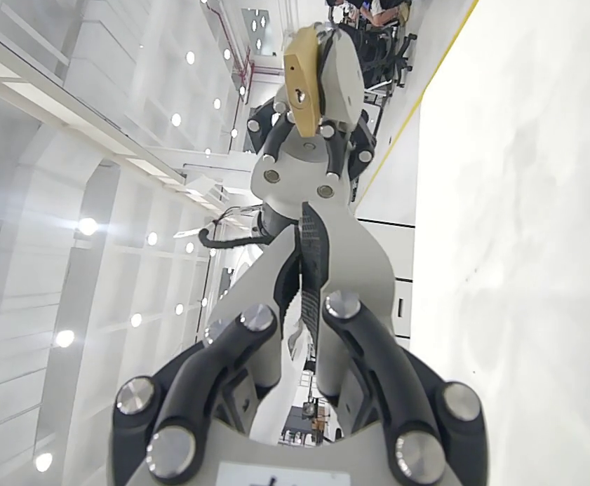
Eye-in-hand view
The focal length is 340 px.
the keyhole at pixel (299, 98) z-depth: 0.7 ft
the spot at pixel (572, 92) z-depth: 0.8 ft
the spot at pixel (64, 324) depth: 14.8 ft
the spot at pixel (111, 296) depth from viewpoint: 17.1 ft
the spot at pixel (13, 247) depth from viewpoint: 11.4 ft
the spot at pixel (24, 169) depth from viewpoint: 11.9 ft
how much farther the spot at pixel (94, 459) is than the spot at pixel (217, 394): 17.5 ft
